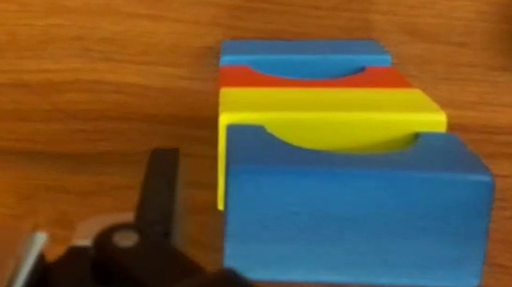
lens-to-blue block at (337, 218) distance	155 millimeters
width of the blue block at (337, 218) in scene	31 millimeters
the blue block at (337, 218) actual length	59 millimeters
